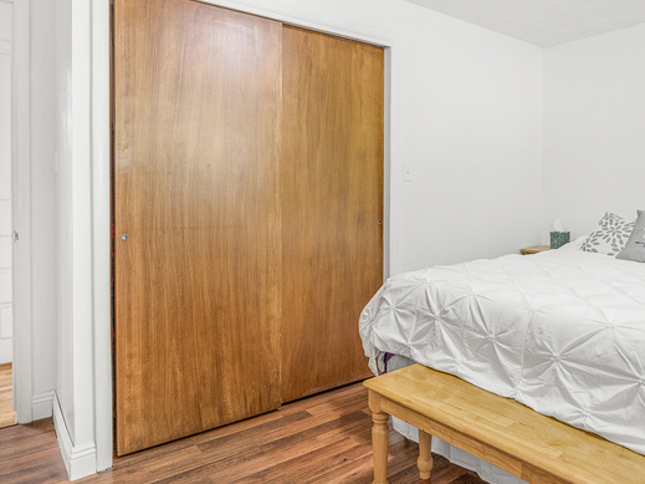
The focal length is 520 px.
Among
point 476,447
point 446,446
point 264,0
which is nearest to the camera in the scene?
point 476,447

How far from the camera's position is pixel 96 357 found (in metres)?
2.48

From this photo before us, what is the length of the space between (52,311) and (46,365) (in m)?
0.30

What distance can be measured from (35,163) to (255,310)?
1.37 m

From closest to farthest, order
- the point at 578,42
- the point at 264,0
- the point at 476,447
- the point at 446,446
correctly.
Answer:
1. the point at 476,447
2. the point at 446,446
3. the point at 264,0
4. the point at 578,42

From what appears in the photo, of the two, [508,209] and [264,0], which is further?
[508,209]

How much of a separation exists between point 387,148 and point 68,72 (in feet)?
5.72

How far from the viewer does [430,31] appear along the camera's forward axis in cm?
348

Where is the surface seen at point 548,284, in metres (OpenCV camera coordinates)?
(1.03, 0.19, 2.19)

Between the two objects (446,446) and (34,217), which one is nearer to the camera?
(446,446)

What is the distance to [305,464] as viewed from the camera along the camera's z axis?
2.36 m

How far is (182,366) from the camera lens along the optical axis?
2666 millimetres

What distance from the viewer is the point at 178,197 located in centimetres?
262

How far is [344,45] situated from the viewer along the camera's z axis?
10.3 feet

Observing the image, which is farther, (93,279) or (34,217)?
(34,217)

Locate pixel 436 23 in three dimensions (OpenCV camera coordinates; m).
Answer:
(0.82, -1.54, 3.51)

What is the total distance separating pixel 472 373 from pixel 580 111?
9.40 ft

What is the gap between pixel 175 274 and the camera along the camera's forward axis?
8.66ft

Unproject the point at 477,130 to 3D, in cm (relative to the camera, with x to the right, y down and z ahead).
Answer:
(120, -85, 376)

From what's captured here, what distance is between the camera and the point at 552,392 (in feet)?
5.59

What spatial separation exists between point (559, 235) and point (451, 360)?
231 centimetres

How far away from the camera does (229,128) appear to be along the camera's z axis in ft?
8.90

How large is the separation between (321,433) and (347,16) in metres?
2.35
